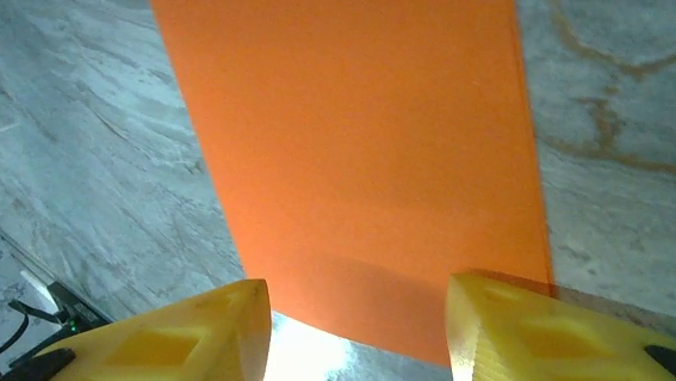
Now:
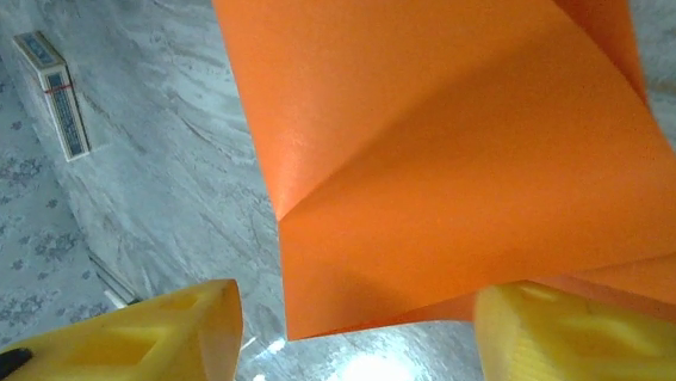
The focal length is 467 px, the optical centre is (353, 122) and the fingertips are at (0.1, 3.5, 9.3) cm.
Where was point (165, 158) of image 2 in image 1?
[78, 149]
